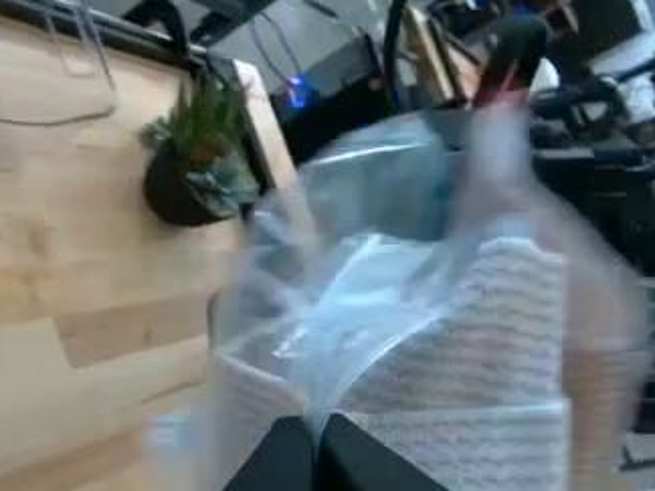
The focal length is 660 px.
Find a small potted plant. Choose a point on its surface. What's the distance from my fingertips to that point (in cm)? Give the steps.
Where the fingertips would meet: at (304, 445), depth ≈ 11.0 cm
Small potted plant: at (201, 184), depth ≈ 61.7 cm
Forward = object depth - fingertip depth = 61.7 - 11.0 = 50.7 cm
Right of the fingertips ≈ -5.0 cm
Down from the fingertips ≈ -15.6 cm
Straight-line distance = √(forward² + right² + down²) = √(50.7² + (-5.0)² + (-15.6)²) = 53.3 cm
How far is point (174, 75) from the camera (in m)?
0.783
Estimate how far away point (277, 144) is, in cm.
95.3
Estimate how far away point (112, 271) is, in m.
0.593
